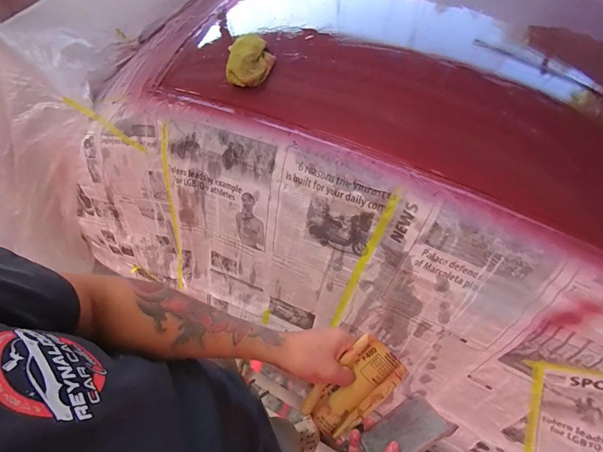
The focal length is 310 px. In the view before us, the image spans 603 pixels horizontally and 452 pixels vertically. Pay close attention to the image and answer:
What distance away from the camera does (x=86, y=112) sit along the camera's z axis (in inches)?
34.79

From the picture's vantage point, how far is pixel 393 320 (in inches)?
28.42

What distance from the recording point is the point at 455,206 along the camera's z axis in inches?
22.89

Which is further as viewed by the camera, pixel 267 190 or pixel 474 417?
pixel 474 417

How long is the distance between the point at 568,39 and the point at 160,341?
8.189ft

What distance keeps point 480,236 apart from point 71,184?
1225mm

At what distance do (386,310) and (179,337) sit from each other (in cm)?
48.9

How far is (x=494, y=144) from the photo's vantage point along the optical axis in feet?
5.074

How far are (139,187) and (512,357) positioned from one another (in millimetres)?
992

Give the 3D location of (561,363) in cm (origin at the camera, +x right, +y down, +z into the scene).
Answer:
(50.4, 26.6, 60.7)

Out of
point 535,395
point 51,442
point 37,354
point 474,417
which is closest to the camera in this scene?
point 51,442

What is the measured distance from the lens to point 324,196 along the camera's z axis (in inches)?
26.01

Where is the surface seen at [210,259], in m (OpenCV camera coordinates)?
(-0.264, 0.096, 0.910)

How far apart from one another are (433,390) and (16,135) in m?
1.383

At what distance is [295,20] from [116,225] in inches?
76.25

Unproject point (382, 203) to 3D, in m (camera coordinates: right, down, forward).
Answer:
(0.158, -0.045, 0.615)

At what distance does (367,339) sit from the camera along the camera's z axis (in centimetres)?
41.4

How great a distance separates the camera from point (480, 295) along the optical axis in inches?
24.13

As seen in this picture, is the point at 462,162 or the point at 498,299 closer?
the point at 498,299

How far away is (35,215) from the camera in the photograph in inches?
44.12

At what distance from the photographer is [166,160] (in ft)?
2.568

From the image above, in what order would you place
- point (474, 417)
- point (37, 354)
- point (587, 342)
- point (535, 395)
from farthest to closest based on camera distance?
1. point (474, 417)
2. point (535, 395)
3. point (587, 342)
4. point (37, 354)

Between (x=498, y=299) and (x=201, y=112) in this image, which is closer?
(x=498, y=299)
